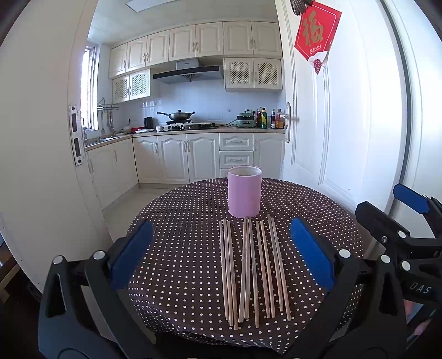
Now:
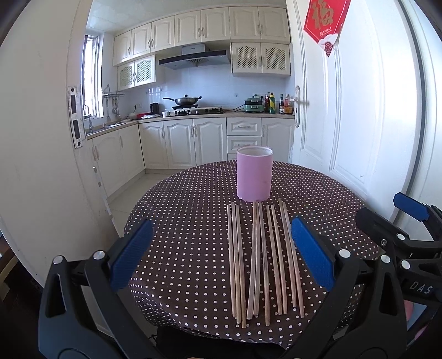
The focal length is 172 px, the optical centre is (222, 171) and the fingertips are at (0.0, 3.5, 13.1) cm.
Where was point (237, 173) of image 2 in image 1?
[228, 191]
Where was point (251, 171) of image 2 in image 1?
[241, 189]
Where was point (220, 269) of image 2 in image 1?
[214, 279]
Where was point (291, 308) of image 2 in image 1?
[279, 312]
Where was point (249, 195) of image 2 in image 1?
[240, 211]
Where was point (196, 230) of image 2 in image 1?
[191, 244]
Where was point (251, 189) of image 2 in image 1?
[242, 206]
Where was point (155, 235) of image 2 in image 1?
[153, 248]
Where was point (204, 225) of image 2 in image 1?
[198, 240]
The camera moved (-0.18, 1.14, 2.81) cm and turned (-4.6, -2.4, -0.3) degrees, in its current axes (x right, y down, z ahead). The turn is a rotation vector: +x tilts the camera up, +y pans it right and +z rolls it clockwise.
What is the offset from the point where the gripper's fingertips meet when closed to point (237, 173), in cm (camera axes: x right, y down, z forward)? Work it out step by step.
In image 1: (228, 191)
Lens distortion: small
Without the rotation = (228, 191) rotated by (4.6, 2.4, 0.3) degrees = (235, 177)
Disparity in y = 177 - 173 = 4 px, too small to triangulate
Depth by eye ≈ 37.2 cm
Right of the camera = (x - centre x) × depth / focal length = (237 - 222) × 37.2 / 172 = 3.2 cm
Down from the camera = (y - centre y) × depth / focal length = (173 - 171) × 37.2 / 172 = 0.4 cm
From the fingertips = (right, down, depth) - fingertips = (3.2, 0.4, 37.2) - (0.0, 3.5, 13.1) = (3.2, -3.1, 24.1) cm
Between the fingers? no
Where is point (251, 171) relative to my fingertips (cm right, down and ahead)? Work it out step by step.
In image 1: (241, 189)
Lens distortion: small
Without the rotation = (241, 189) rotated by (4.6, 2.4, 0.3) degrees = (248, 175)
Disparity in y = 175 - 171 = 4 px, too small to triangulate
Depth by eye ≈ 34.1 cm
Right of the camera = (x - centre x) × depth / focal length = (251 - 222) × 34.1 / 172 = 5.7 cm
Down from the camera = (y - centre y) × depth / focal length = (171 - 171) × 34.1 / 172 = 0.0 cm
From the fingertips = (right, down, depth) - fingertips = (5.7, 0.0, 34.1) - (0.0, 3.5, 13.1) = (5.7, -3.5, 21.0) cm
Between the fingers? no
